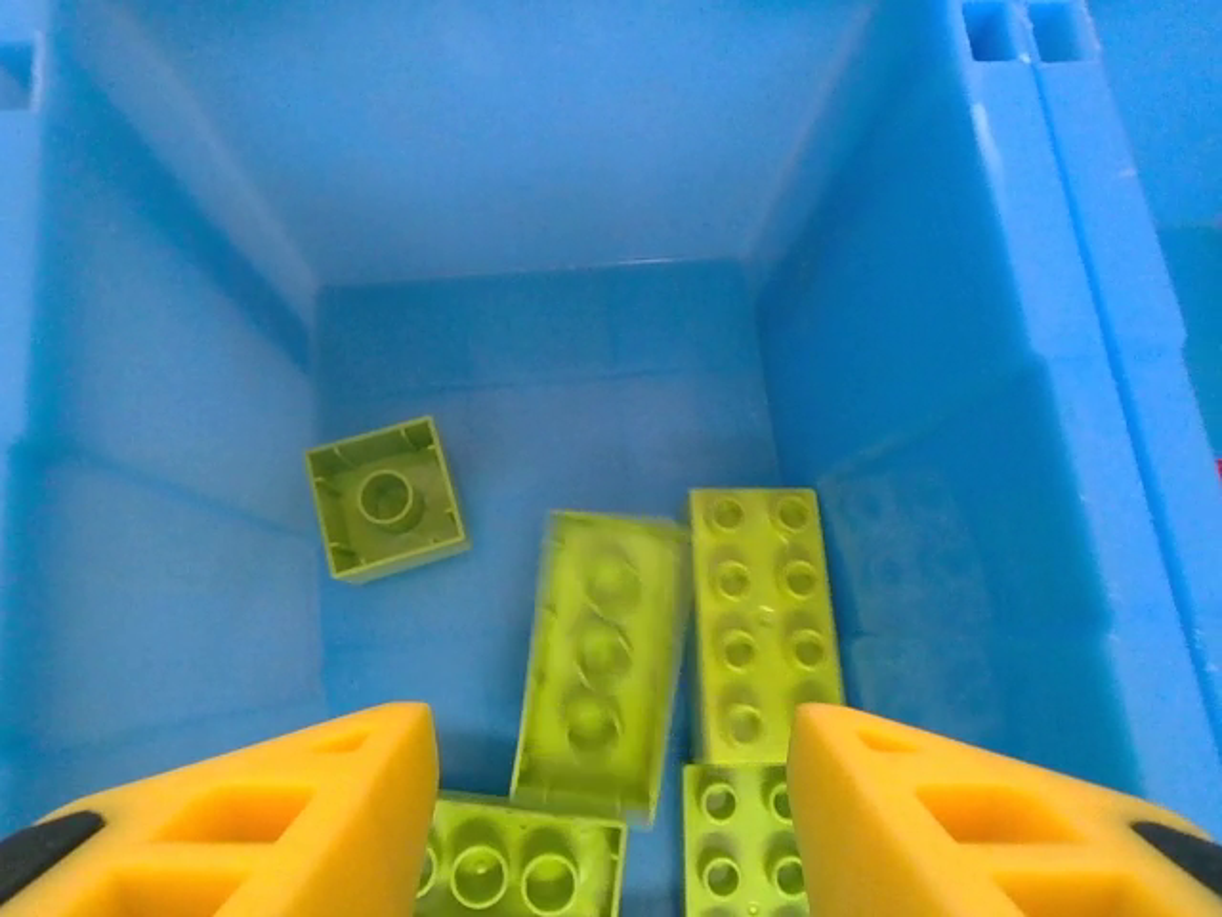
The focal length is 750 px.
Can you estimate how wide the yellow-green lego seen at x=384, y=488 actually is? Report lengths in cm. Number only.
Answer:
3.2
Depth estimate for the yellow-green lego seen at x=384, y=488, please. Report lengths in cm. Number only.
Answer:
18.2
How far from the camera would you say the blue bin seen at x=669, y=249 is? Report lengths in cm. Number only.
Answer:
21.0
